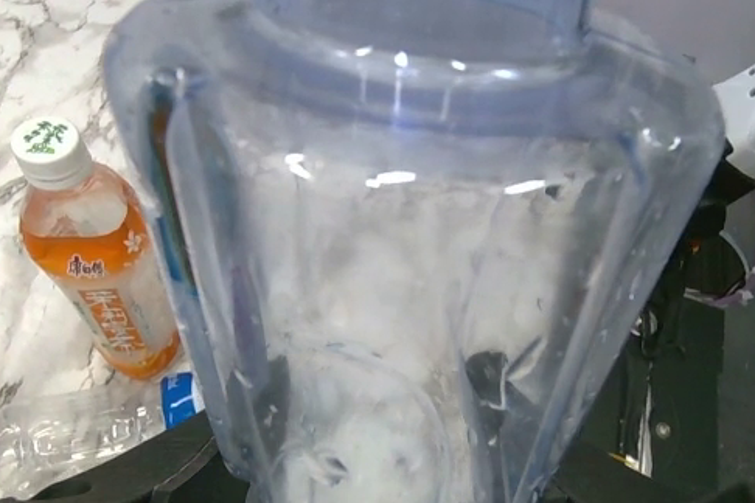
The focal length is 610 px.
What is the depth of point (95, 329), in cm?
38.3
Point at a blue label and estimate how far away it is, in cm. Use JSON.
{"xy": [179, 391], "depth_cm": 39.3}
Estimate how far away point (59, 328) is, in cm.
46.7
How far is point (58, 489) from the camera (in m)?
0.07
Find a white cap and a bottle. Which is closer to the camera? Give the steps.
White cap: pixel (48, 148), depth: about 27.6 cm
Bottle: pixel (83, 228), depth: about 31.0 cm
Depths: 27.6 < 31.0
Closer: white cap
